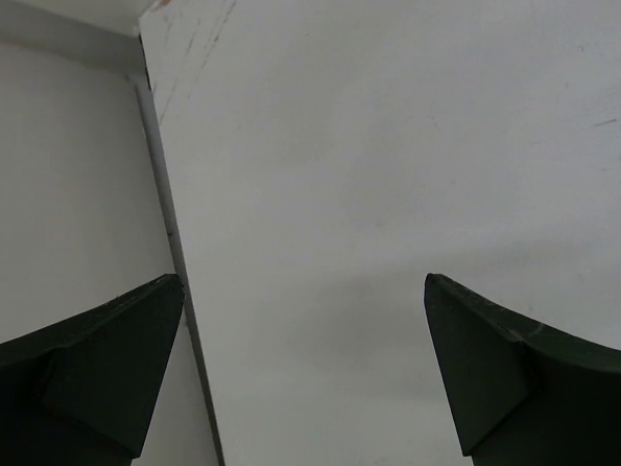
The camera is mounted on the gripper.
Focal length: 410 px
What distance is the spot at pixel x=184, y=354 from the camera at in cm? A rough figure will do. 54 centimeters
Distance from the spot at pixel x=81, y=286 to the spot at pixel x=434, y=356 in cm? A rough figure will do. 39 centimeters
Give me the range from the camera to the spot at pixel x=607, y=283. Measure in cm. A rough figure will do. 23 centimeters
The spot at pixel x=607, y=131 from the spot at pixel x=607, y=283, distance in cm? A rough figure will do. 8 centimeters
Which is farther away in this picture, the spot at pixel x=607, y=131 or the spot at pixel x=557, y=459? the spot at pixel x=607, y=131
What's the depth to the spot at pixel x=136, y=421 in cm? A rough figure will do. 11 centimeters
Which of the two, the spot at pixel x=434, y=356 or the spot at pixel x=81, y=286, is further from the camera? the spot at pixel x=81, y=286
Q: distance between the spot at pixel x=184, y=354 and the spot at pixel x=557, y=459 in cm? A rough figure will do. 53 centimeters
